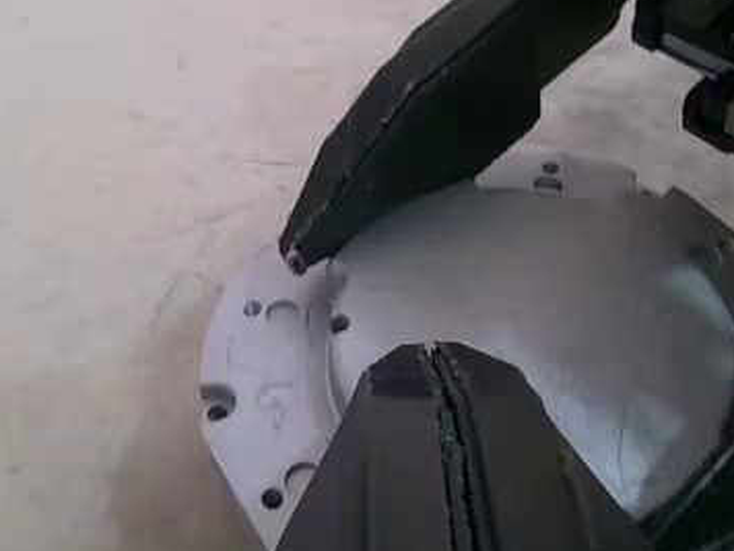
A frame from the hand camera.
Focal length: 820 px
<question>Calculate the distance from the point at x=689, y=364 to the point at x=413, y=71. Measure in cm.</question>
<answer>Estimated: 5.9cm.</answer>
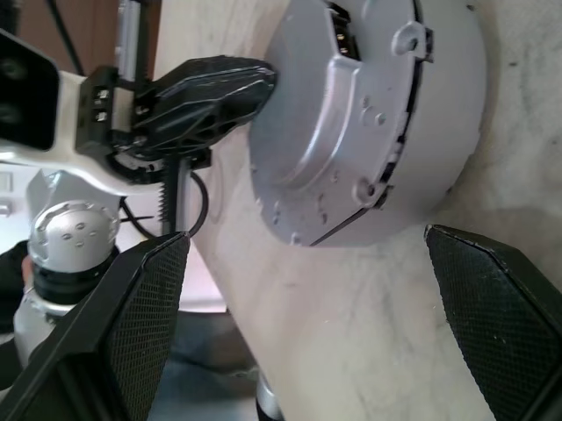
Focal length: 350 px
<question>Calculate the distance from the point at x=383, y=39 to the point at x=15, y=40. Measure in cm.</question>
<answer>Estimated: 14.6cm.</answer>
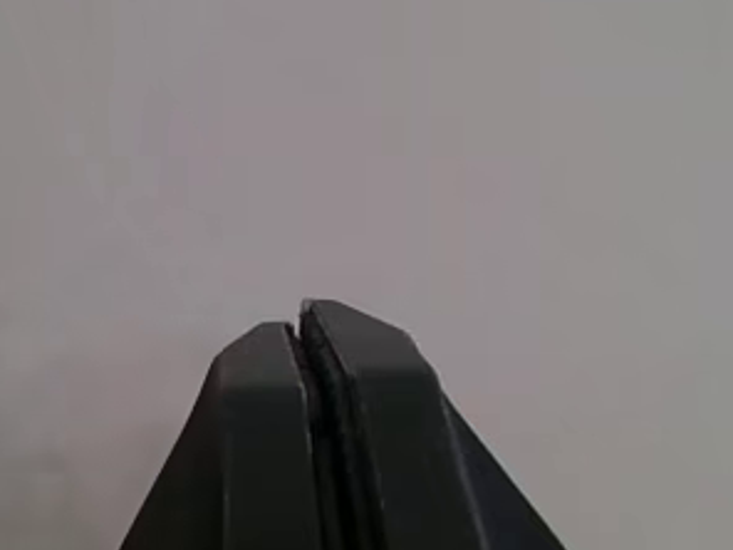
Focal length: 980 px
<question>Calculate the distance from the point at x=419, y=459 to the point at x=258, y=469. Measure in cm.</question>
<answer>Estimated: 1.1cm.</answer>
